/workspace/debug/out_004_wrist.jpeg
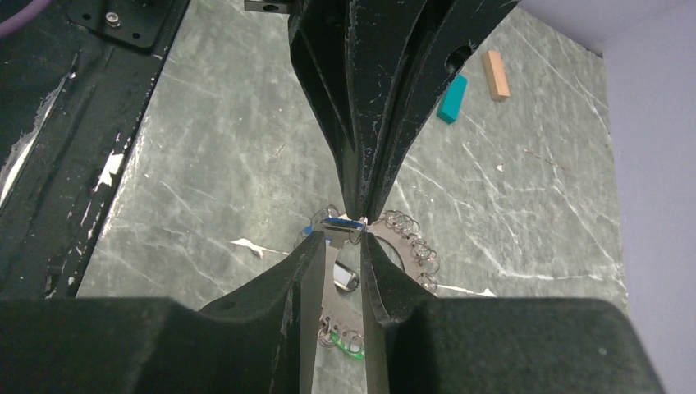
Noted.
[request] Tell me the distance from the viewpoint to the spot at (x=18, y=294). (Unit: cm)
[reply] 25.9
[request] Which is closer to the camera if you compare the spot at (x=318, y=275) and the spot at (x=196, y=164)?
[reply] spot at (x=318, y=275)
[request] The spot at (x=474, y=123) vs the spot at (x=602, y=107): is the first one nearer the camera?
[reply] Yep.
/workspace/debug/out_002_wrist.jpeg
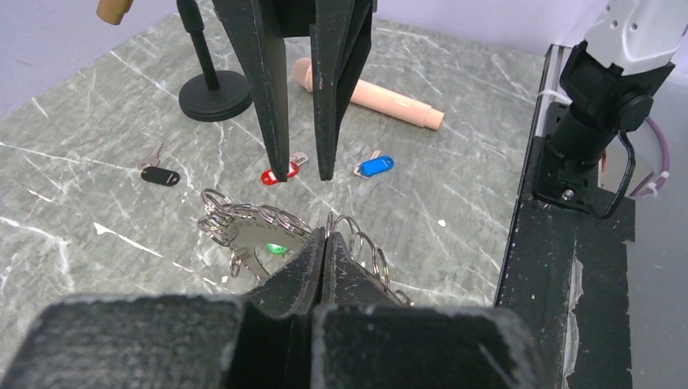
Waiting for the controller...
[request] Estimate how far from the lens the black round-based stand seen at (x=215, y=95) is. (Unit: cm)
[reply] 51.6
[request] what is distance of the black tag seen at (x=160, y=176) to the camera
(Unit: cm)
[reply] 43.6
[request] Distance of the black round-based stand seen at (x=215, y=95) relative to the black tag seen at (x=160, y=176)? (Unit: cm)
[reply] 15.4
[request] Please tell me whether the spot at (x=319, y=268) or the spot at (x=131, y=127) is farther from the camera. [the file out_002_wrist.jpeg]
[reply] spot at (x=131, y=127)
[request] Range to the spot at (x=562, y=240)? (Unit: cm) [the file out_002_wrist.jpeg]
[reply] 38.7
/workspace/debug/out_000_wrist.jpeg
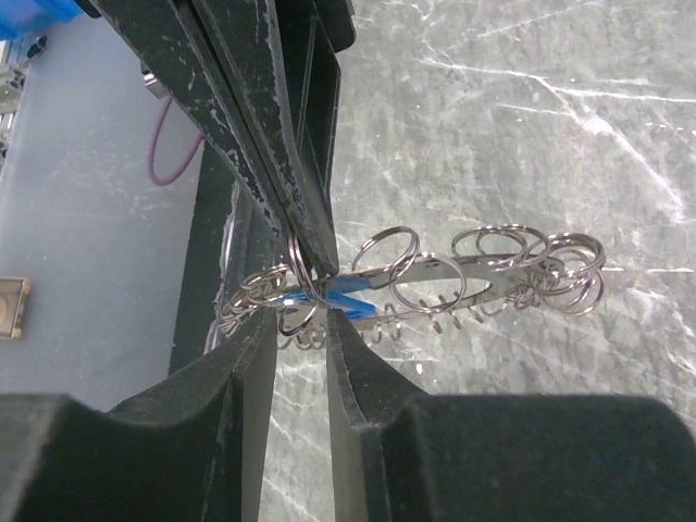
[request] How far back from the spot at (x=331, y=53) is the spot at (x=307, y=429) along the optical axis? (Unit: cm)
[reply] 24.4
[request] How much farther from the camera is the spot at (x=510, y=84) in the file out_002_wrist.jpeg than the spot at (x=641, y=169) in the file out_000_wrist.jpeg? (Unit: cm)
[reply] 20.9
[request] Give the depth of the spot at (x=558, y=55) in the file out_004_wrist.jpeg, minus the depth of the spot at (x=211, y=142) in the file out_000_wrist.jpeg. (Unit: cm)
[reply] 51.9
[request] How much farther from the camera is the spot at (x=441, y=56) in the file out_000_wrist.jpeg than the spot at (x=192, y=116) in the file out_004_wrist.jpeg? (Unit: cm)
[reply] 9.4
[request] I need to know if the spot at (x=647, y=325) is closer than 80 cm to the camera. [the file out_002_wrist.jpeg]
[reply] Yep.
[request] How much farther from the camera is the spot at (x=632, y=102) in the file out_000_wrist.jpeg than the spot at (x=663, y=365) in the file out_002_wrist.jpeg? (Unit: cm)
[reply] 6.4
